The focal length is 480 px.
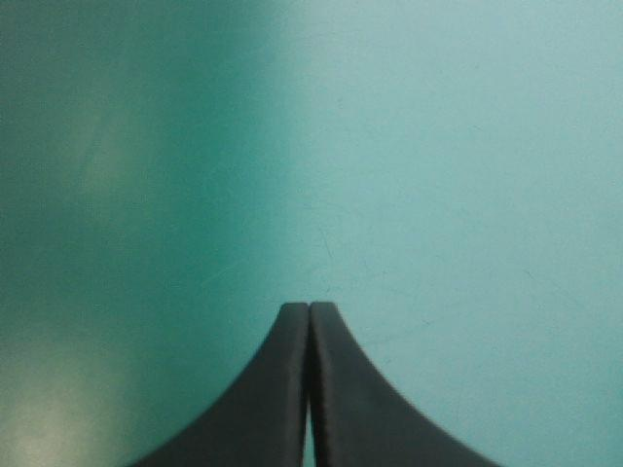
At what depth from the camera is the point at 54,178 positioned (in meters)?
0.333

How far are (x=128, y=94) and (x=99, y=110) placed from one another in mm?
23

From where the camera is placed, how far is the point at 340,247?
32.7 cm

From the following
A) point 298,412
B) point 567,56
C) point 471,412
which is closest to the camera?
point 298,412

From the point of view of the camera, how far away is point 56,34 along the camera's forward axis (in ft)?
1.253

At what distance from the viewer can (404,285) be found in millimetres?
319

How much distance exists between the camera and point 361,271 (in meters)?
0.321

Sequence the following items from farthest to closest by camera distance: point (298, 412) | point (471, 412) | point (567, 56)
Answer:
point (567, 56), point (471, 412), point (298, 412)

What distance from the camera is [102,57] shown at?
376 millimetres

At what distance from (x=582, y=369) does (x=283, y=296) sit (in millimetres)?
193

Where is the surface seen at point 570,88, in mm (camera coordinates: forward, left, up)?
(394, -213, 99)

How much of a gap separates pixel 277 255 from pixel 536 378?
0.179 metres

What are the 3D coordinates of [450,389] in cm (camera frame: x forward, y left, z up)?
(29.5, -8.7, -11.0)

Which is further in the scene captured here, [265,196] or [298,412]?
[265,196]

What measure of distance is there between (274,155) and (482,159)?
0.156 metres

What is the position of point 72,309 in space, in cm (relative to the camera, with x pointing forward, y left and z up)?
(29.9, 14.5, -6.2)

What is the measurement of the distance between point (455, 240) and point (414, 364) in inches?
3.53

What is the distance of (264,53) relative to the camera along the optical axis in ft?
1.276

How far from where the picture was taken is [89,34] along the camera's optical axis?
384 millimetres

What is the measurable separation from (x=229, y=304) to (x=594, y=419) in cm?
23.4

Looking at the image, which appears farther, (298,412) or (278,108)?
(278,108)

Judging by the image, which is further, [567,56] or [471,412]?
[567,56]

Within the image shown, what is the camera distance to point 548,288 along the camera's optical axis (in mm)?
325
